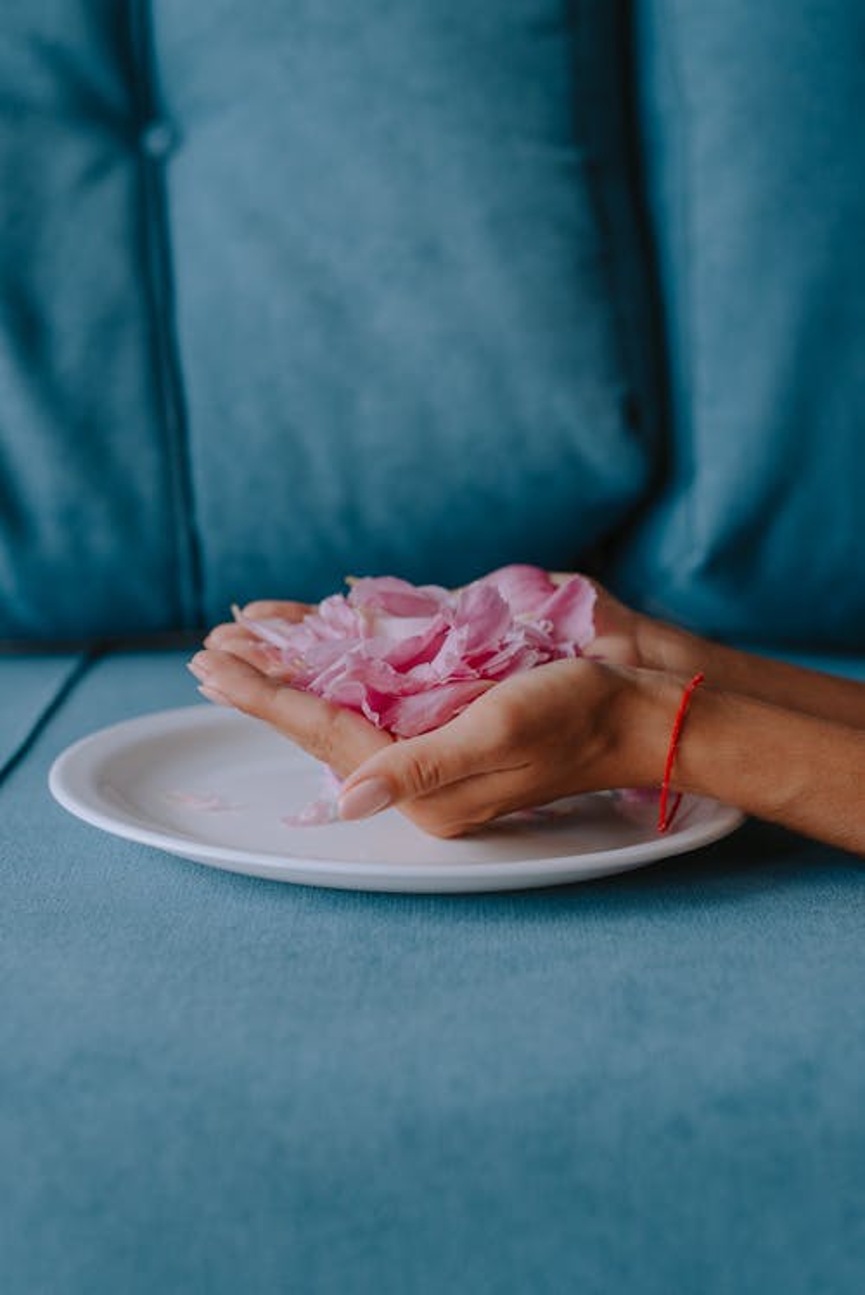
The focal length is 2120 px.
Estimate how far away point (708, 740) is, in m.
0.776
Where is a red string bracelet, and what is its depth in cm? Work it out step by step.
Location: (672, 756)
Opposite edges: (659, 830), (696, 675)
Span in pixels = sqrt((696 - 659)**2 + (830 - 675)**2) = 159 px
Actual span ~ 6.0 cm
Depth = focal length * actual span / span in pixels = 2120 * 6.0 / 159 = 80.0 cm
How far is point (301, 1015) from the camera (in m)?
0.660
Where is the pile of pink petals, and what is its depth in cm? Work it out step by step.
Location: (429, 642)
Opposite edges: (281, 666), (592, 618)
Span in pixels = sqrt((592 - 281)**2 + (666 - 618)**2) = 315 px
Actual span ~ 11.7 cm
Depth = focal length * actual span / span in pixels = 2120 * 11.7 / 315 = 78.7 cm
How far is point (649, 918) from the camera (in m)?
0.729
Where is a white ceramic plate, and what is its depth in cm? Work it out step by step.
Location: (269, 784)
Opposite edges: (51, 773), (730, 830)
Span in pixels = sqrt((730 - 51)**2 + (830 - 773)**2) = 681 px
Actual span ~ 26.0 cm
Depth = focal length * actual span / span in pixels = 2120 * 26.0 / 681 = 80.9 cm
